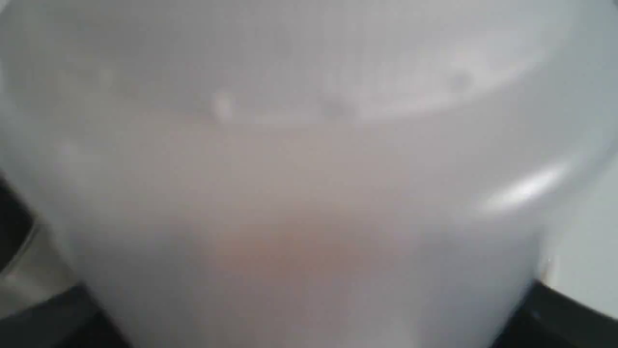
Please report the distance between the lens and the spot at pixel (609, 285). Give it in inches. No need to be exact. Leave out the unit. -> 12
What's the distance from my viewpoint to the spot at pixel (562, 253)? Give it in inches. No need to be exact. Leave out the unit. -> 12
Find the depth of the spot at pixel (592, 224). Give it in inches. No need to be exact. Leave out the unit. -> 13
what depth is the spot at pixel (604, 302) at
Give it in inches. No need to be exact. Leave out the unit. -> 11
